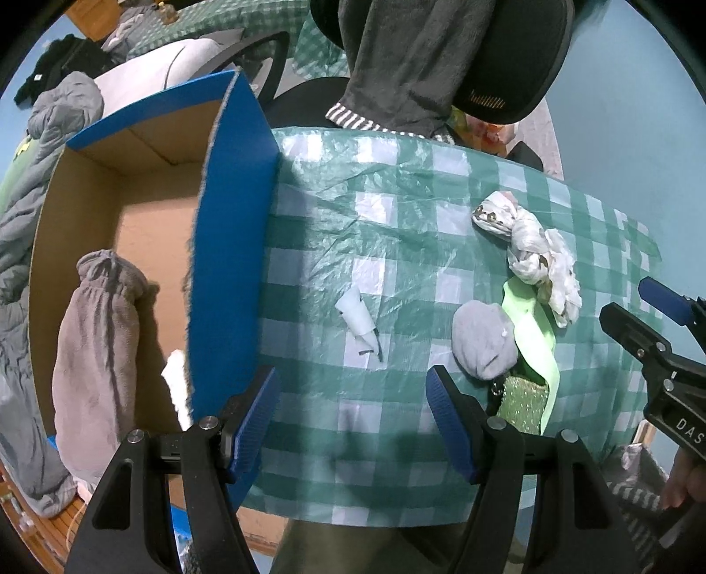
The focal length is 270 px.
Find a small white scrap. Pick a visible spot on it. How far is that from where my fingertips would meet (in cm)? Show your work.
Where the fingertips would meet: pixel (351, 368), depth ≈ 13.1 cm
Small white scrap: pixel (354, 311), depth ≈ 20.2 cm
Ahead = object depth − fingertip depth = 20.2 − 13.1 = 7.1 cm
Right of the fingertips ≈ 0.2 cm
Down from the fingertips ≈ -2.4 cm
Straight-line distance = √(ahead² + right² + down²) = √(7.1² + 0.2² + (-2.4)²) = 7.5 cm
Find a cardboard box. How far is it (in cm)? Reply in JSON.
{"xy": [192, 148], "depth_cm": 19.3}
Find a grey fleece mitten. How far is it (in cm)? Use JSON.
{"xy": [484, 347], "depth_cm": 17.5}
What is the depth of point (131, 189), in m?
0.22
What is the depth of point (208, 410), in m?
0.12
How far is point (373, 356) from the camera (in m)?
0.22
